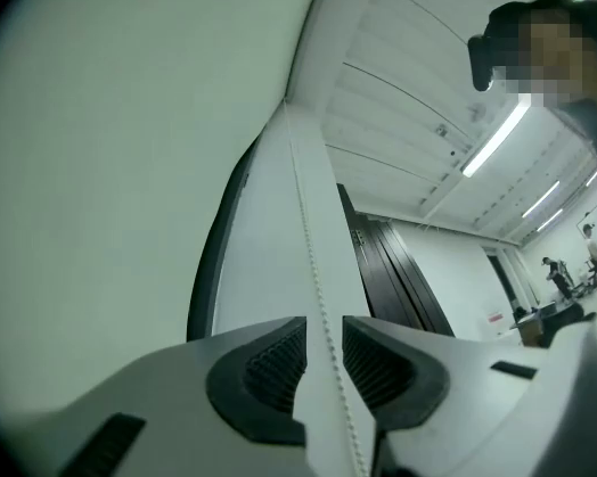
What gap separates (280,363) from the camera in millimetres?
79

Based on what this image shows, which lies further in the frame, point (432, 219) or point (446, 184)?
point (432, 219)

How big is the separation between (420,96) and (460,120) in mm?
619

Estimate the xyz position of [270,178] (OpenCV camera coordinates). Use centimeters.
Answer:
(-7.5, -15.6, 43.3)

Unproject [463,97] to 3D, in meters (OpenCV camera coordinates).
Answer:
(1.560, -1.406, 0.904)

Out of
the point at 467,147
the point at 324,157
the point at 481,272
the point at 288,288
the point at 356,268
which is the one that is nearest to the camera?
the point at 288,288

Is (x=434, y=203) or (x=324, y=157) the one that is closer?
(x=324, y=157)

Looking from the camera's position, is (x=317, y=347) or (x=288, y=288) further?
(x=288, y=288)

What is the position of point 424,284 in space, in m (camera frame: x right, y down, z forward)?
(0.493, 0.189, 0.563)

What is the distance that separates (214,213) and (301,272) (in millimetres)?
177

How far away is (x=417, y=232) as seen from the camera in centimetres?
227.6

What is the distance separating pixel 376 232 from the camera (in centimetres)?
67.3

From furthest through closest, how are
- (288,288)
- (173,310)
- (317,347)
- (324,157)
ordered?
(324,157) → (288,288) → (317,347) → (173,310)

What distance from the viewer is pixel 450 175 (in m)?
1.687

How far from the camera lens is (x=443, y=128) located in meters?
1.234

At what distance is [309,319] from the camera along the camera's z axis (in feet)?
0.826

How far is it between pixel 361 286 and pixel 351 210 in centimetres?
28.8

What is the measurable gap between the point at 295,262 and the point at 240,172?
240mm

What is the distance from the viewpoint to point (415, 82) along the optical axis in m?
0.945

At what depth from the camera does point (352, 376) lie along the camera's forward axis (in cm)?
9.3

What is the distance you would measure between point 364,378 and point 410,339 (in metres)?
0.042

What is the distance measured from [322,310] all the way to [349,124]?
168.5cm

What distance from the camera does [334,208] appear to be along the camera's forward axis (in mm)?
422
